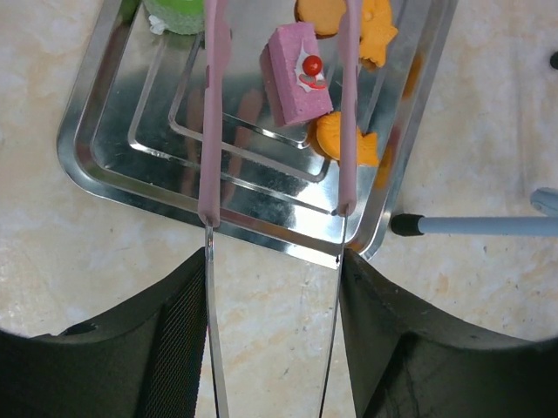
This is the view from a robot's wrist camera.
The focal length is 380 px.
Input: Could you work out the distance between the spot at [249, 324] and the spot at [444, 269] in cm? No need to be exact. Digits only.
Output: 19
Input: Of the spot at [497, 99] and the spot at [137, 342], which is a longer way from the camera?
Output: spot at [497, 99]
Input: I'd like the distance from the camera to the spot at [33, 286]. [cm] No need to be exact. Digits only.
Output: 26
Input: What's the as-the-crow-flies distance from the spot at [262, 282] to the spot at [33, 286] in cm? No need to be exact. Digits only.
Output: 17
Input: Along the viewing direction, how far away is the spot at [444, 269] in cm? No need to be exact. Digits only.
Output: 35
